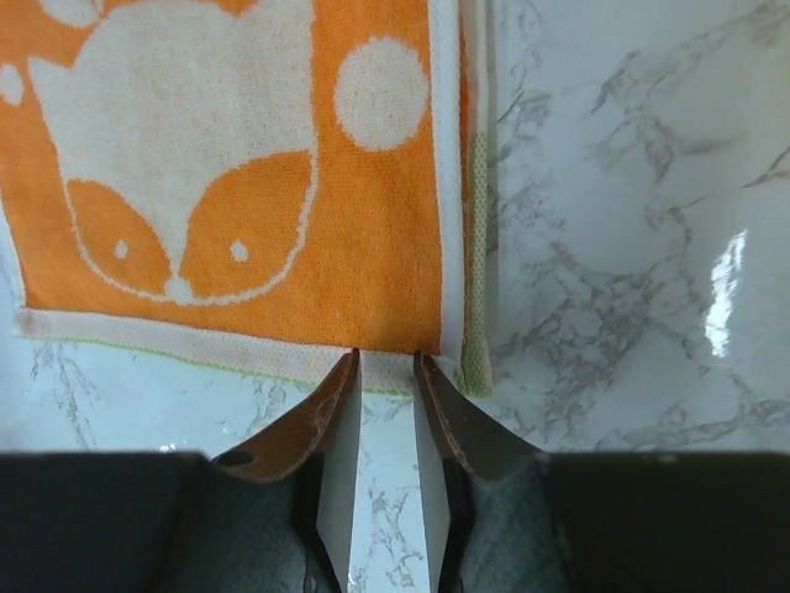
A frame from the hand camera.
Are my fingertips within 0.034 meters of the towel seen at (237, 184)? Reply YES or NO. NO
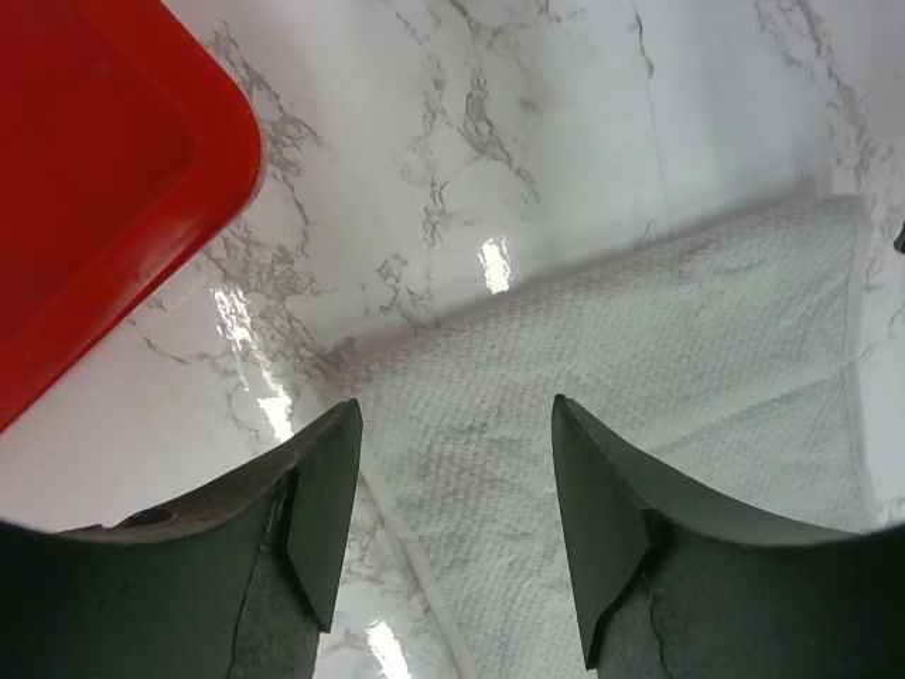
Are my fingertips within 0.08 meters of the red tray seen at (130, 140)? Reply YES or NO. NO
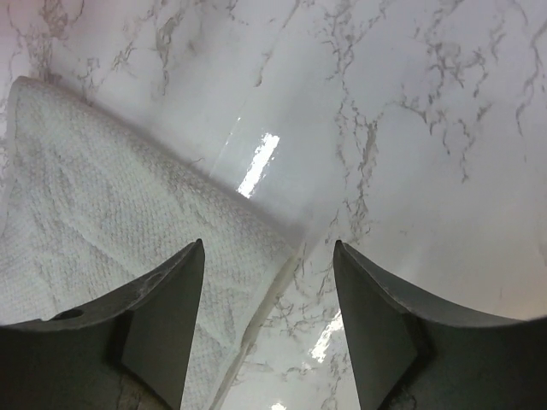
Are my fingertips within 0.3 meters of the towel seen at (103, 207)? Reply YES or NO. YES
